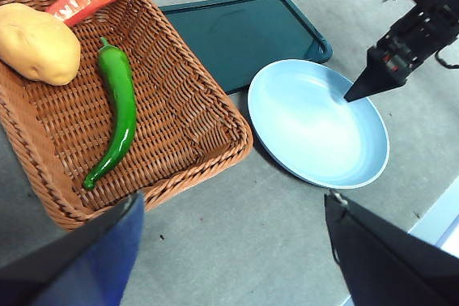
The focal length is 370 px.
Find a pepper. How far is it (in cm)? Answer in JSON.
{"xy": [117, 108], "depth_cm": 37.4}
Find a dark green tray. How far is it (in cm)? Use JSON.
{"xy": [242, 35], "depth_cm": 54.6}
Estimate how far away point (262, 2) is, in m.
0.611
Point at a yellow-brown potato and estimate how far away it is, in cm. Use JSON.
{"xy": [31, 44], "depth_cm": 34.2}
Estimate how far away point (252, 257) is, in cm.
36.7
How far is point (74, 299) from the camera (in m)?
0.085
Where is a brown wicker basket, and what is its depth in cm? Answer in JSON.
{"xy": [190, 129], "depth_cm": 41.0}
